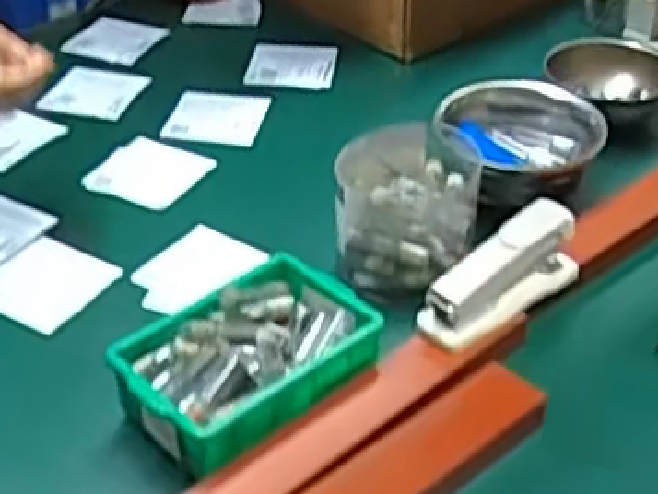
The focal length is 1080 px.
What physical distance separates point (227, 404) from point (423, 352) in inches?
5.36

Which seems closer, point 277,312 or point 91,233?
point 277,312

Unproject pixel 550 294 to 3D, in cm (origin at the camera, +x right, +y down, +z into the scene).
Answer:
(14.6, 3.1, 71.9)

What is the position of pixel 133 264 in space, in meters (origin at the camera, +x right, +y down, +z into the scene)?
(-0.146, 0.013, 0.807)

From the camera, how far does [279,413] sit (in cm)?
62.1

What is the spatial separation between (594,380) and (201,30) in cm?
60.1

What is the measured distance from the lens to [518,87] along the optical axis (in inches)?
33.88

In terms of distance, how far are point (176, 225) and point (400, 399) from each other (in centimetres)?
25.8

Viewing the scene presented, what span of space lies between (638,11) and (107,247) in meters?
0.590

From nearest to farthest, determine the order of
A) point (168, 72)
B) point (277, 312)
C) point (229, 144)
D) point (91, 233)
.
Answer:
point (277, 312), point (91, 233), point (229, 144), point (168, 72)

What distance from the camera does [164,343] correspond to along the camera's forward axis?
2.146ft

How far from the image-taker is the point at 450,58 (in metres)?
1.054

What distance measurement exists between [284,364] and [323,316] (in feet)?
0.189

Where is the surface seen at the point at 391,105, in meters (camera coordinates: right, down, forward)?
(0.058, -0.131, 1.007)

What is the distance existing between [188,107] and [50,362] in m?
0.337

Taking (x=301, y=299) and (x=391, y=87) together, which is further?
(x=391, y=87)

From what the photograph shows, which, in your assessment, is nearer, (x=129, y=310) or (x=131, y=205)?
(x=129, y=310)

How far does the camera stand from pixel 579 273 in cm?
74.2

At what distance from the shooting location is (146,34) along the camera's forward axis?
1.094m

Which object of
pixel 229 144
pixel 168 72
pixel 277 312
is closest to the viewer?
pixel 277 312

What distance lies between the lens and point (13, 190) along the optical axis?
86.6 centimetres

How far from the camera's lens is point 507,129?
0.859 meters

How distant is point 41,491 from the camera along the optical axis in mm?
623
